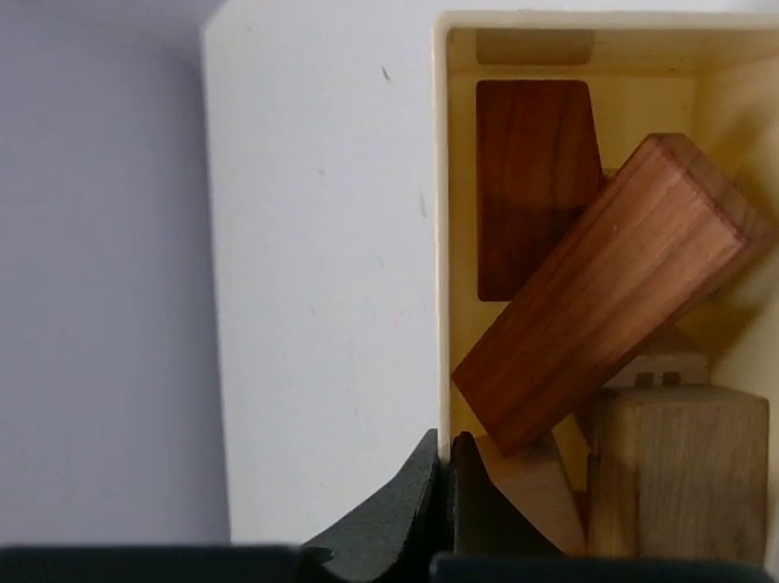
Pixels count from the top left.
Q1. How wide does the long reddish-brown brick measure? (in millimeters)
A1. 28

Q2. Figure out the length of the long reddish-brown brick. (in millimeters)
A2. 74

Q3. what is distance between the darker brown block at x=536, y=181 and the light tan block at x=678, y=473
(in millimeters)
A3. 70

